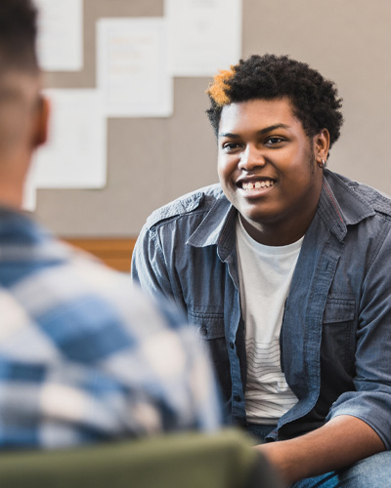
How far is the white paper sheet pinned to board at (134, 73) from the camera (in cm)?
341.0
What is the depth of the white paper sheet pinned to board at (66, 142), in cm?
345.2
